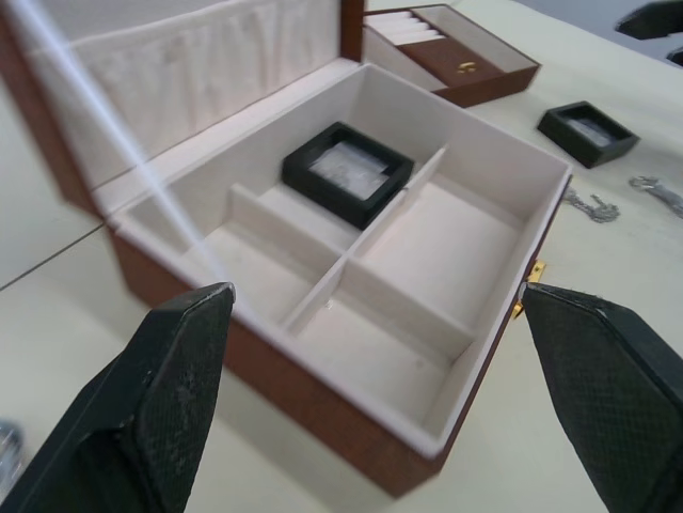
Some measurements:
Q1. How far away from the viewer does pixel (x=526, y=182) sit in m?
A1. 0.289 m

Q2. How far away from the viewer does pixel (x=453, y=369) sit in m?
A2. 0.214 m

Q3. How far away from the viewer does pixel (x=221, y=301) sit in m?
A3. 0.095 m

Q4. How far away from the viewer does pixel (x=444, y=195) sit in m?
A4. 0.314 m

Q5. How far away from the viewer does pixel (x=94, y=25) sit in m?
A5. 0.167 m

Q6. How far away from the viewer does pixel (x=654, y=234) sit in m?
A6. 0.341 m

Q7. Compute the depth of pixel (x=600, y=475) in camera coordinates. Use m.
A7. 0.072 m

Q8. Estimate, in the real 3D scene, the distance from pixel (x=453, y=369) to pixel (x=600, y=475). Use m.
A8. 0.144 m

